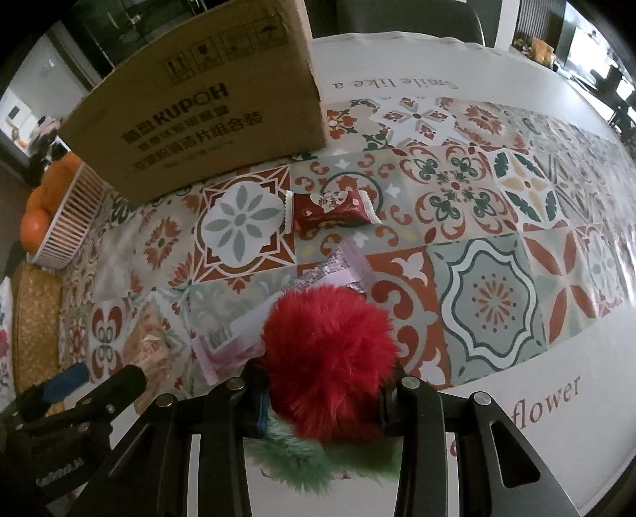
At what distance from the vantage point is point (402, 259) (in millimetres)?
163

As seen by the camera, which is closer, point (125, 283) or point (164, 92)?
point (164, 92)

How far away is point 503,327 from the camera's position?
13.6 cm

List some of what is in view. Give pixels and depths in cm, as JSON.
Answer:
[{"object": "cardboard box", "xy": [206, 103], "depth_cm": 13.1}, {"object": "small red candy packet", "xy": [329, 208], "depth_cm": 16.3}, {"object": "patterned tablecloth", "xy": [496, 286], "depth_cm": 14.5}]

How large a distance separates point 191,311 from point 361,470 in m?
0.166

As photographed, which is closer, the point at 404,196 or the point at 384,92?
the point at 404,196

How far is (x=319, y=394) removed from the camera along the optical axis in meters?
0.068

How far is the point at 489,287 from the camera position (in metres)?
0.146

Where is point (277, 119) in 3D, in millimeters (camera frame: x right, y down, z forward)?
(-34, -119, 160)

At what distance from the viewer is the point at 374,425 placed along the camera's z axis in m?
0.068

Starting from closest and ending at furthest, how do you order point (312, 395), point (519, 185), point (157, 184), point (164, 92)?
point (312, 395)
point (164, 92)
point (519, 185)
point (157, 184)

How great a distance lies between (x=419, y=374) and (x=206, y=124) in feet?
0.774

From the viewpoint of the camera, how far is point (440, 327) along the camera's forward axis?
0.476 ft

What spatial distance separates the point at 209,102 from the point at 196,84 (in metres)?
0.019

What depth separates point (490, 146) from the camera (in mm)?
182

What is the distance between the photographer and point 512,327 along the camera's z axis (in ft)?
0.440

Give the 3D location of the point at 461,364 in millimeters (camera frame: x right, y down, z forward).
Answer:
(92, 60, 135)

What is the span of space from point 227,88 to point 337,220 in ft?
0.414
